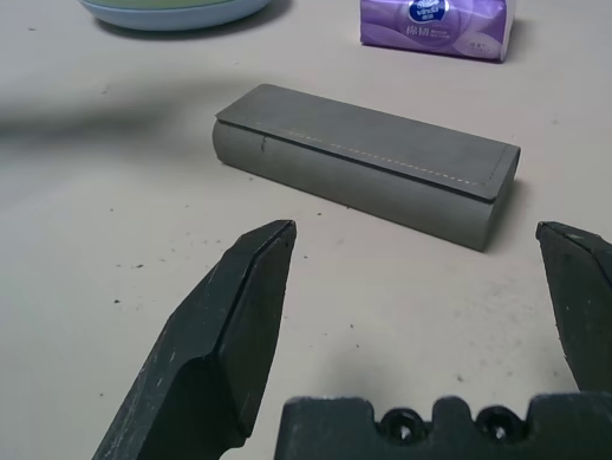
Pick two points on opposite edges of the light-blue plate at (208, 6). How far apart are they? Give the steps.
Physical size ≈ 14.7 cm
Edge pixels: (96, 17), (269, 1)
Apparent size = √((269 − 96)² + (17 − 1)²) = 174 px
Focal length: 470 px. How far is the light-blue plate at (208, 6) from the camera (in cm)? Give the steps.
Distance = focal length × physical size ÷ apparent size = 470 × 14.7 ÷ 174 = 39.7 cm
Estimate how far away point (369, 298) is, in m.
0.181
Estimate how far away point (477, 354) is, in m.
0.163
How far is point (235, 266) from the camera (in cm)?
9.5
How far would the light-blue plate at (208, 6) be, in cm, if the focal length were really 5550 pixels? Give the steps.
Distance = focal length × physical size ÷ apparent size = 5550 × 14.7 ÷ 174 = 468.9 cm
